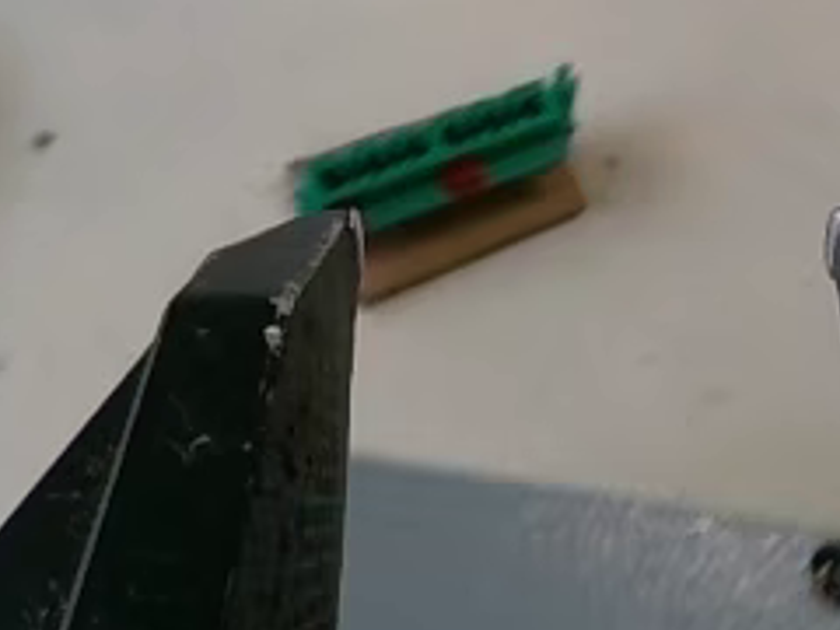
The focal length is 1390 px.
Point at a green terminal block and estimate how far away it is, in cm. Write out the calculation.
Location: (404, 173)
Edge pixels: (302, 209), (572, 112)
Span in the image = √((572 - 302)² + (209 - 112)²) = 287 px
Physical span ≈ 4.6 cm
Distance = focal length · physical span / span in the image = 1390 · 4.6 / 287 = 22.3 cm
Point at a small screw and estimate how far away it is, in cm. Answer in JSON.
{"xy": [838, 575], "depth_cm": 14.3}
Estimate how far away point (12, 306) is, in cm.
21.7
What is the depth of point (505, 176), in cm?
22.3
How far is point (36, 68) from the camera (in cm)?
24.4
